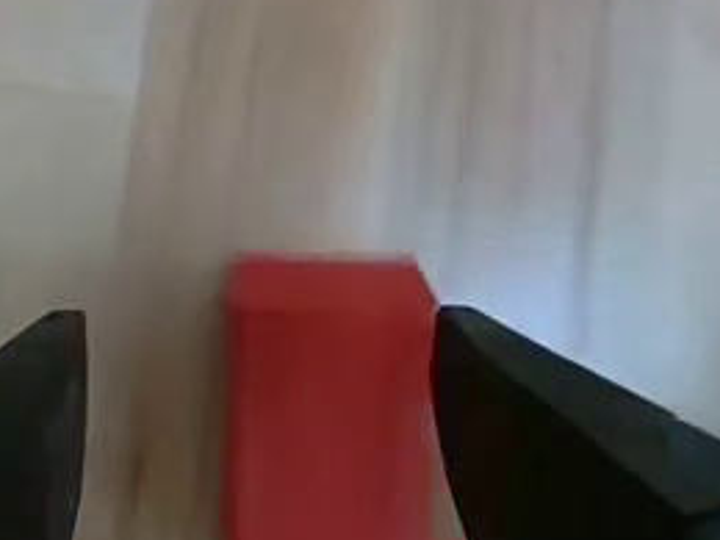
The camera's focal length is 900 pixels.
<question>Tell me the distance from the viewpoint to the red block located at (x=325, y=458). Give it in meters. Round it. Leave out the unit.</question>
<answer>0.13</answer>
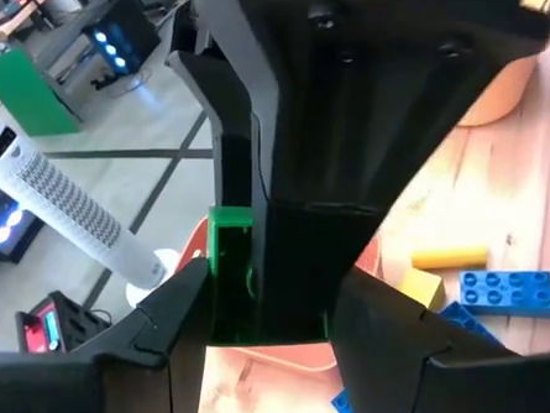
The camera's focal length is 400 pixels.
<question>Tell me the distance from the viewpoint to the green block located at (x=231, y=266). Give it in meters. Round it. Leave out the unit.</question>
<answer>0.10</answer>
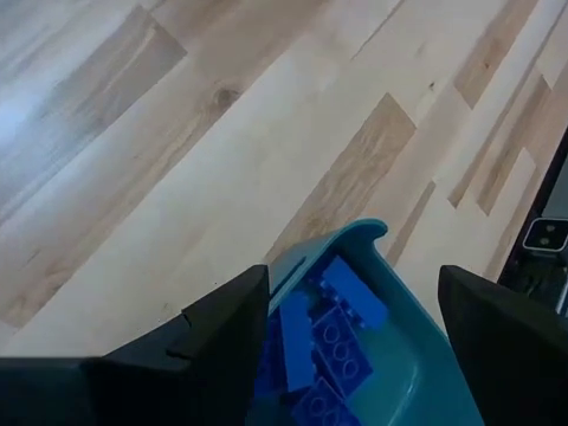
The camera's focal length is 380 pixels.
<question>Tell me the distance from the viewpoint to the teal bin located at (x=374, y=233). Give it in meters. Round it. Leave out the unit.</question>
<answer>0.23</answer>
